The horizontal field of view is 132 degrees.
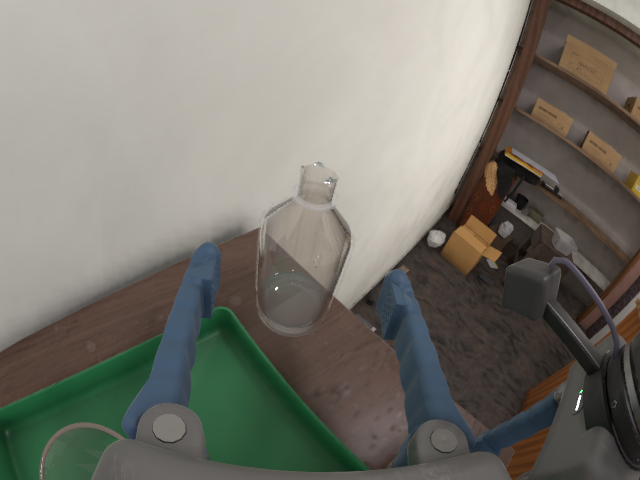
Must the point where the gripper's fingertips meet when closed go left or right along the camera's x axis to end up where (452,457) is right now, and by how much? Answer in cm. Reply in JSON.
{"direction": "right", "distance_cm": 4.9}

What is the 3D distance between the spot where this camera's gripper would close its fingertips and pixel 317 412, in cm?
12.5

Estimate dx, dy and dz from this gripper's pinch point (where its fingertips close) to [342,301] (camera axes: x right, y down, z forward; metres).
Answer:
(0.101, 0.220, 0.915)

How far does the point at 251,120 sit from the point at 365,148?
0.29 metres

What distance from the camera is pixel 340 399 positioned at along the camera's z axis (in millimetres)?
218

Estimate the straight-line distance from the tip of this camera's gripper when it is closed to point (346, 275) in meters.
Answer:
0.75

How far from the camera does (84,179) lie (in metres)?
0.17

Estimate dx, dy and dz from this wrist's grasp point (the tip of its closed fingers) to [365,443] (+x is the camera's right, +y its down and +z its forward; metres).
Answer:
(0.050, 0.146, 0.014)

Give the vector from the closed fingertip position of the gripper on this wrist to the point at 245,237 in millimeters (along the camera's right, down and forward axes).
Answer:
(-84, -29, 171)

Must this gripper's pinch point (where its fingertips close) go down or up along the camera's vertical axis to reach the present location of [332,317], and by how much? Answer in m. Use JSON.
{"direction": "down", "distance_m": 0.056}

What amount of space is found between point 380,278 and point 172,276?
50.12 inches

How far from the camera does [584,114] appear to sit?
1.24m

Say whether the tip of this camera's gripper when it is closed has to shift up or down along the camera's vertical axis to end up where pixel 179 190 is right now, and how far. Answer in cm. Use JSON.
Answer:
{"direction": "up", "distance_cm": 7.7}

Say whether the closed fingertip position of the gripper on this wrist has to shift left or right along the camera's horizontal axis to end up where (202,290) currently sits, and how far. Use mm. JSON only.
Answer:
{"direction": "left", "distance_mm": 48}

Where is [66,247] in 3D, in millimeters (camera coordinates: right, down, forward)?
(-233, 7, 180)

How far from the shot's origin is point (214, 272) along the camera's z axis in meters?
0.14

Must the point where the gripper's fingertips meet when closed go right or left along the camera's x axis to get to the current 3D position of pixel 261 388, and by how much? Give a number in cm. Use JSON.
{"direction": "left", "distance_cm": 3.8}

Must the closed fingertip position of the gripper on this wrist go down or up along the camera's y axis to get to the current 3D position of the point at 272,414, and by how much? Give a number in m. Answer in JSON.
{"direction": "down", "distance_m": 0.117}

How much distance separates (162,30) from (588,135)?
7.300 feet

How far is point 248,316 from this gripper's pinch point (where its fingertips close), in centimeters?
11.9
